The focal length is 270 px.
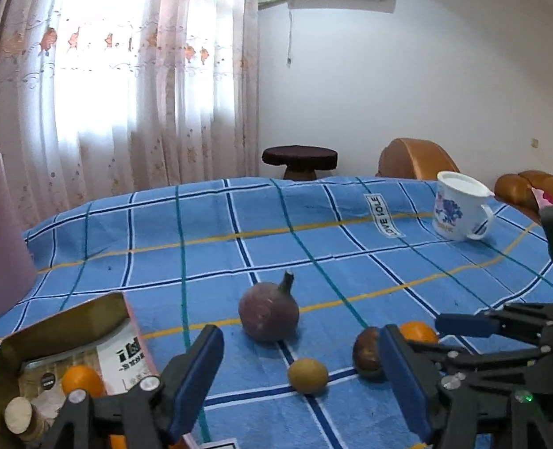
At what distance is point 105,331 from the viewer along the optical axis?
20.1 centimetres

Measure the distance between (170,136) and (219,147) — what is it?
0.645m

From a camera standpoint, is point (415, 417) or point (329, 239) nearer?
point (415, 417)

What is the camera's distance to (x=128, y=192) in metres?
1.201

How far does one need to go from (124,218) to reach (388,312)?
0.373 m

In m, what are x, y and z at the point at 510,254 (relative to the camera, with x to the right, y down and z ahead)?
(0.376, 0.034, 0.313)

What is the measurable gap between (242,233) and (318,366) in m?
0.239

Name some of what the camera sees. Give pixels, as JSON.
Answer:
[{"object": "pink tin box", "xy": [65, 346]}]

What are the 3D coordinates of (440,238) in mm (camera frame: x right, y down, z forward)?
(271, 16, 390)

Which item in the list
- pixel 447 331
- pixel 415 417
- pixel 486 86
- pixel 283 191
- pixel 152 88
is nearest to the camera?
pixel 415 417

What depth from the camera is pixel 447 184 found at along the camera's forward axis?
0.360m

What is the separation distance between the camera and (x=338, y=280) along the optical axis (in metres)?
0.286

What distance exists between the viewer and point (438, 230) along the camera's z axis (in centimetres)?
40.3

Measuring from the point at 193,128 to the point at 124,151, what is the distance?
1.934ft

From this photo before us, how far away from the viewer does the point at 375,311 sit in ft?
0.784

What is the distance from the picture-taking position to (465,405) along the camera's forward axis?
0.164ft

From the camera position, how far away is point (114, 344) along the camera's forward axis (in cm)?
19.4

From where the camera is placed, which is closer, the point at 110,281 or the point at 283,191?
the point at 110,281
